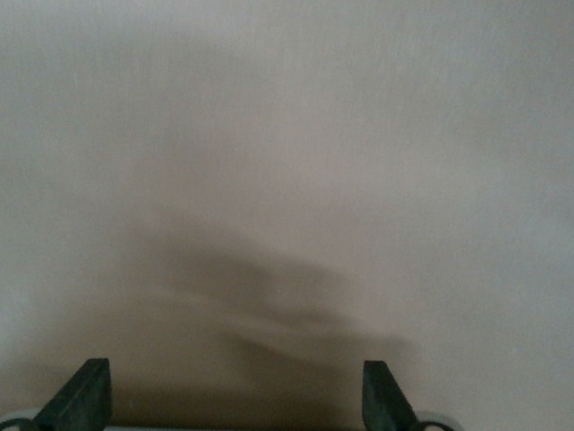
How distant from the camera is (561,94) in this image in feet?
0.559

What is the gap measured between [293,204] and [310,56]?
59 millimetres

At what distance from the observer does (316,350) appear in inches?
8.18

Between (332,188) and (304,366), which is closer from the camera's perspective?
(332,188)

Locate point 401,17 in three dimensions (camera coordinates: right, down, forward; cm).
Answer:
(4.2, -7.3, 16.1)

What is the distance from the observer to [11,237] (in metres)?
0.189

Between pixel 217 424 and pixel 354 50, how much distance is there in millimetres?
192

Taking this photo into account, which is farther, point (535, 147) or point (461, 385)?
point (461, 385)

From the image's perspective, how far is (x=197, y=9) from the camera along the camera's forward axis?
160 mm

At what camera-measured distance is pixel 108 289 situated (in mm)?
197

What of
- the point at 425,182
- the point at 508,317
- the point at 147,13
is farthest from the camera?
the point at 508,317

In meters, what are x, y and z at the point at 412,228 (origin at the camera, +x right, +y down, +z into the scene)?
(0.053, 0.006, 0.188)

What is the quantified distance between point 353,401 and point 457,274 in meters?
0.083

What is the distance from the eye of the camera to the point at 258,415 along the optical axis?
22.0 cm

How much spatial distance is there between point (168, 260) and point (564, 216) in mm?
171

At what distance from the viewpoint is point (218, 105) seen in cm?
17.1

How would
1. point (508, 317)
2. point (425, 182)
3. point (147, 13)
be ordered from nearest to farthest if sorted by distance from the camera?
point (147, 13) → point (425, 182) → point (508, 317)

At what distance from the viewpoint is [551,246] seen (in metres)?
0.191

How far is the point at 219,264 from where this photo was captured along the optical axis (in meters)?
0.193

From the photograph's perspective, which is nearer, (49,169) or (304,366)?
(49,169)

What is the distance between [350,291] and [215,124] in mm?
95

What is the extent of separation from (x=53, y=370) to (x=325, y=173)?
0.169m

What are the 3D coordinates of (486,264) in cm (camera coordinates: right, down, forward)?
(8.8, 2.2, 19.3)
